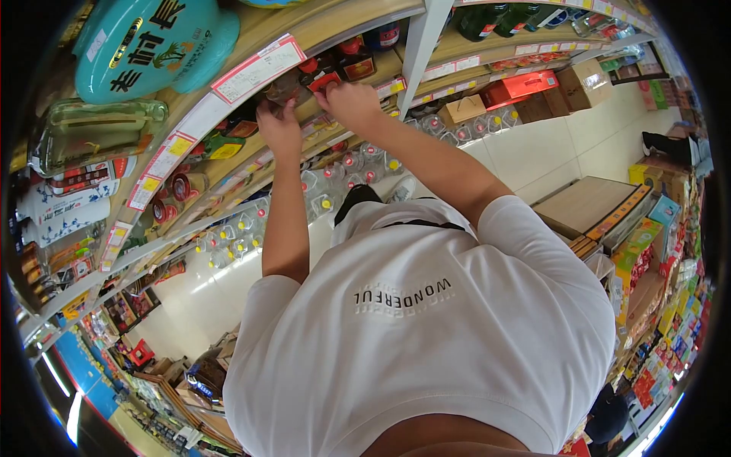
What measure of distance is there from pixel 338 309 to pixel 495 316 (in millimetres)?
155

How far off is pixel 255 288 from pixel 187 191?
30.5cm

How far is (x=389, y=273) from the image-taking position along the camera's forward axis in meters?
0.269

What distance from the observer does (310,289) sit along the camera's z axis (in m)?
0.273

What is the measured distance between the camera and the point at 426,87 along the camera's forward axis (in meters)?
0.649

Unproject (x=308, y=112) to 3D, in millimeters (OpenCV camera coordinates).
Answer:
(-116, -245, 435)

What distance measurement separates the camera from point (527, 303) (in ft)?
0.545

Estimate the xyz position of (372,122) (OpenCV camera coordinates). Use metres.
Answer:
(0.014, -0.180, 0.363)

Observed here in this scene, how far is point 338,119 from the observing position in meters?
0.379

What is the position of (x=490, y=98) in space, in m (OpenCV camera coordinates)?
(0.623, -0.647, 0.894)

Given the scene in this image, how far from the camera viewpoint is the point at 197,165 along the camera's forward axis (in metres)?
0.482

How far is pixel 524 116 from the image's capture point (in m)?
1.133

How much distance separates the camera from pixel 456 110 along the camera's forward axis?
947mm

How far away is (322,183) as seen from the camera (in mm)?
1370
